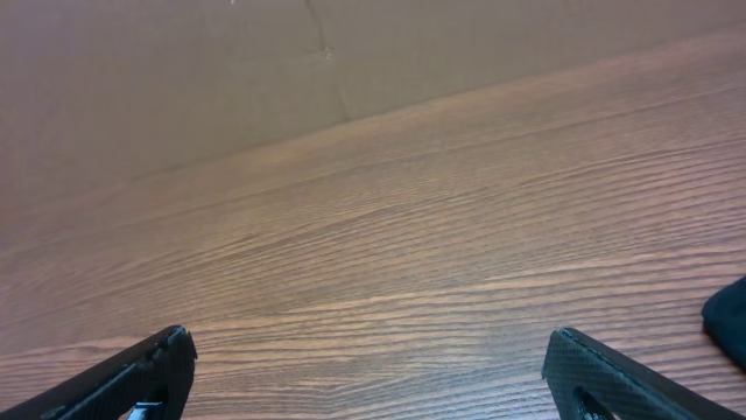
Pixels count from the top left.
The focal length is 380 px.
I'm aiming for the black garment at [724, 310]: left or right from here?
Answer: From the hand's current position, the black garment at [724, 310] is to the right.
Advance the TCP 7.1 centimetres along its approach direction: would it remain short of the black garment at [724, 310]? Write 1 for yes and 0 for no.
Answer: 1
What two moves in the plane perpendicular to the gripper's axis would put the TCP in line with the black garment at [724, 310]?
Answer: To line the gripper up with the black garment at [724, 310] in its own frame, it should move 20.9 centimetres right and 7.6 centimetres down.
